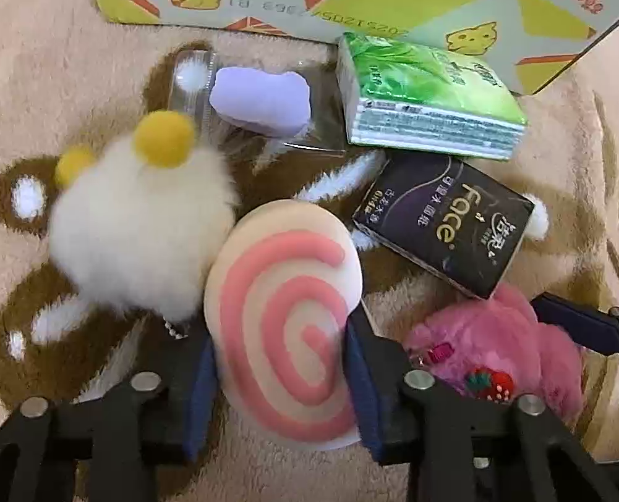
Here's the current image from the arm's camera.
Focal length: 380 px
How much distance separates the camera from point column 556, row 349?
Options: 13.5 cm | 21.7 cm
13.5 cm
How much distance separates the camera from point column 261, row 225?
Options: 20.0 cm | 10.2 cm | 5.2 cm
10.2 cm
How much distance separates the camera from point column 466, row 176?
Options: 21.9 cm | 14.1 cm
14.1 cm
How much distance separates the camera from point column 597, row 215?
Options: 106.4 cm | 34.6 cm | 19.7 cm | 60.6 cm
19.7 cm
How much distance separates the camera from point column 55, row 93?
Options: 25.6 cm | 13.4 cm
13.4 cm
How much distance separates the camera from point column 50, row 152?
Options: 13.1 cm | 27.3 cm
13.1 cm
